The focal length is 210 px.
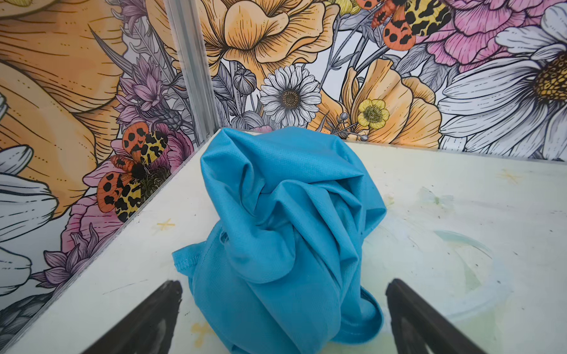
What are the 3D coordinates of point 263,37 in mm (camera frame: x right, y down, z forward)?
(-37, -240, 388)

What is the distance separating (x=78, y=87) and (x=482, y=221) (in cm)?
51.5

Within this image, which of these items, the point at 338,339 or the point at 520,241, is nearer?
the point at 338,339

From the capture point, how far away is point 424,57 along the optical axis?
34.8 cm

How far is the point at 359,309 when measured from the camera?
0.17 m

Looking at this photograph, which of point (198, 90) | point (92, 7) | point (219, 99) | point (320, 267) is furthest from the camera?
point (219, 99)

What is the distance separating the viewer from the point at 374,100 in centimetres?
40.4

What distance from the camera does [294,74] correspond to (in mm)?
412

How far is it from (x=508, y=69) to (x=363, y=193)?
351 millimetres

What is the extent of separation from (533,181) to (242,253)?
1.461 feet

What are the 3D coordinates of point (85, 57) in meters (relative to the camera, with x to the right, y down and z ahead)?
(-0.237, -0.134, 0.253)

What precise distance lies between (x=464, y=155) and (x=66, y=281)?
0.62m

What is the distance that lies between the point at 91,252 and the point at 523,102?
696 mm

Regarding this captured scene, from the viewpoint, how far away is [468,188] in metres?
0.31

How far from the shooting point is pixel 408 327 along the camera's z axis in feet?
0.28

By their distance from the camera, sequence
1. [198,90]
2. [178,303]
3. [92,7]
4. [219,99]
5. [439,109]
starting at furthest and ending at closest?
[219,99] > [198,90] > [439,109] > [92,7] > [178,303]

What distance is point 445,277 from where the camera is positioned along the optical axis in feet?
0.71

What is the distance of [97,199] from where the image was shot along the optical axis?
29.0 centimetres

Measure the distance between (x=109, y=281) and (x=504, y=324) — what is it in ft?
1.22

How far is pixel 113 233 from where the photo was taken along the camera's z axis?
322mm

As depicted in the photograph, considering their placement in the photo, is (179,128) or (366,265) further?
(179,128)

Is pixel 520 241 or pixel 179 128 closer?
pixel 520 241

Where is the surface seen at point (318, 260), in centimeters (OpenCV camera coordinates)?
(2.6, 5.8, 16.0)
